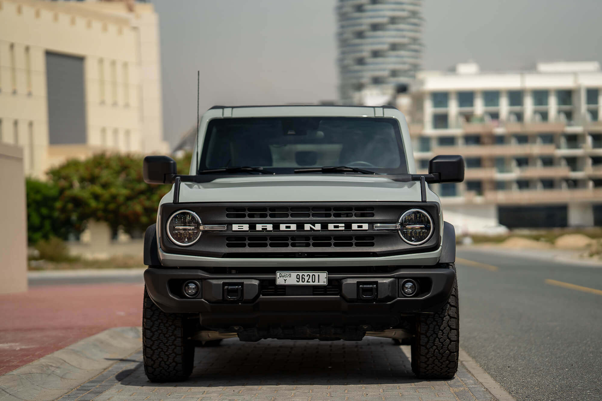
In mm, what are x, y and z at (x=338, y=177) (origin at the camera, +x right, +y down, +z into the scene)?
(324, -199, 6664)

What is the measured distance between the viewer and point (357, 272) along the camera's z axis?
5906mm

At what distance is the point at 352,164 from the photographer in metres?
7.20

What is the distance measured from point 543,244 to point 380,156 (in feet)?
205

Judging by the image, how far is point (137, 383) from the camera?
680cm

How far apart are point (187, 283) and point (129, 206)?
1578 inches

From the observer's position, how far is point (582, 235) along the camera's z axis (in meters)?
66.8

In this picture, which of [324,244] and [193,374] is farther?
[193,374]

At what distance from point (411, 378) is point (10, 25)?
198 ft

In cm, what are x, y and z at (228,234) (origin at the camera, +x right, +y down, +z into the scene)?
(-55, 26, 591)

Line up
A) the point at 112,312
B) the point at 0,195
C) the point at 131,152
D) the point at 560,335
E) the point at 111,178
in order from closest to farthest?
1. the point at 560,335
2. the point at 112,312
3. the point at 0,195
4. the point at 111,178
5. the point at 131,152

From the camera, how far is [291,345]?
9320 millimetres

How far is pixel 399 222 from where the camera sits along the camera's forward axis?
5.95 meters

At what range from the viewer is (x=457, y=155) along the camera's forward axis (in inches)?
256

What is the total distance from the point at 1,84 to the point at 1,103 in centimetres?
140

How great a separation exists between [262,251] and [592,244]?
41103 millimetres

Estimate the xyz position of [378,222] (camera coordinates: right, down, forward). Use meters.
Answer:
(0.59, 0.17, 5.93)

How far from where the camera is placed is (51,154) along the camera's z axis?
2467 inches

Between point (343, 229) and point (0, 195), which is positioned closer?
point (343, 229)

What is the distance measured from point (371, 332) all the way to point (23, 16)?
61.5m

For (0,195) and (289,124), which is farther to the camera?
(0,195)

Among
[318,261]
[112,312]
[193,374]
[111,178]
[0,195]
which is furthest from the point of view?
[111,178]

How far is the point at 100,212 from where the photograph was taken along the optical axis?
149ft
